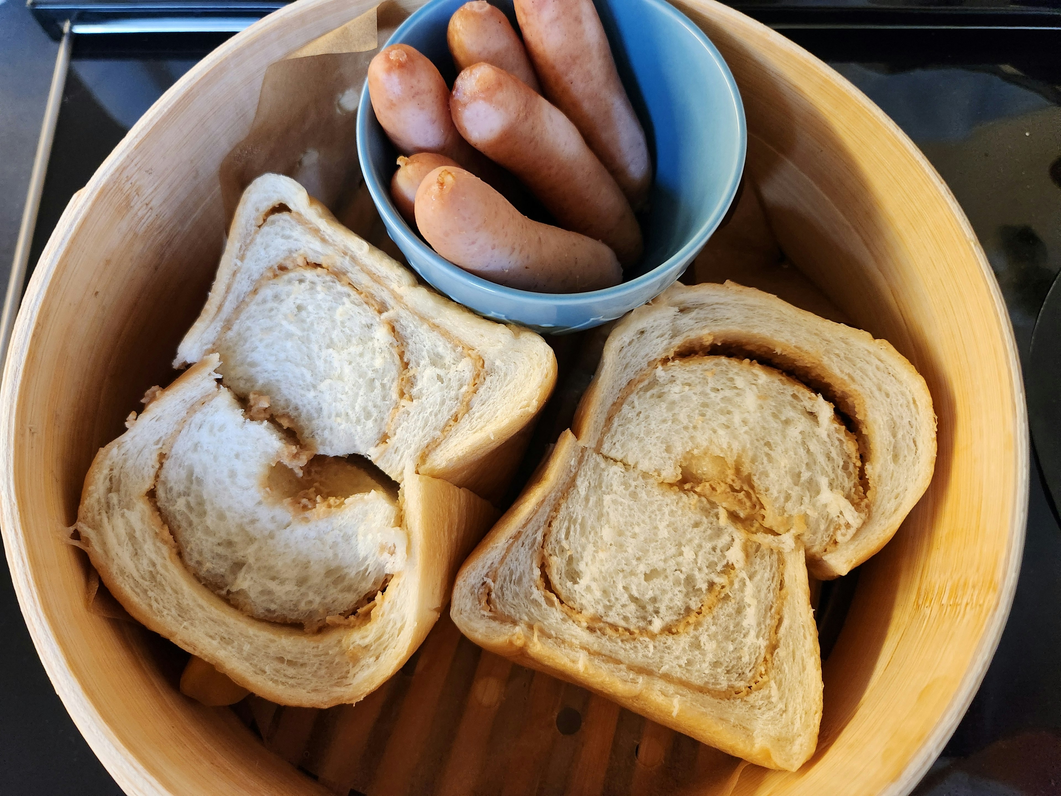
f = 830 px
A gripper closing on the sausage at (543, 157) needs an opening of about 0.02 m.
